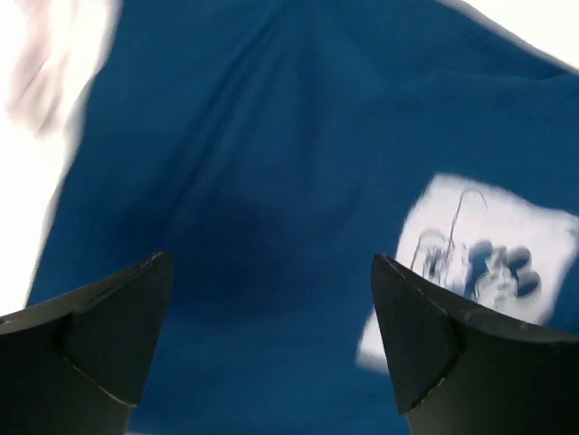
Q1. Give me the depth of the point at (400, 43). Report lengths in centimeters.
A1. around 24.7 cm

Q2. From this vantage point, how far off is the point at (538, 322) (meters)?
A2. around 0.342 m

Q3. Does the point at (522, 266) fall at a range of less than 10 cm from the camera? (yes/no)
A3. no

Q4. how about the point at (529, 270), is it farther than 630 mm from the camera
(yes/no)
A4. no

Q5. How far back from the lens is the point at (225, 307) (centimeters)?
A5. around 26.6 cm

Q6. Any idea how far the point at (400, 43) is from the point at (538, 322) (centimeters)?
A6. around 29.4 cm

